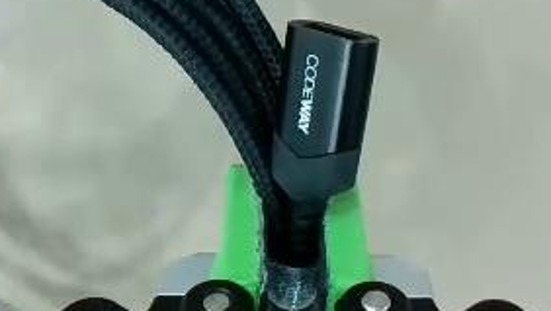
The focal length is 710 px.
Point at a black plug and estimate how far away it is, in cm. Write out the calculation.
Pixel: (321, 98)
Opposite edges: (281, 114), (364, 126)
Apparent size = √((364 − 281)² + (126 − 114)²) = 84 px
True size ≈ 1.6 cm
Distance from the camera = focal length × true size ÷ apparent size = 710 × 1.6 ÷ 84 = 13.5 cm
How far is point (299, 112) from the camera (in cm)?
13.2
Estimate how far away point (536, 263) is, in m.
0.206
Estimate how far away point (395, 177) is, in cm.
19.8
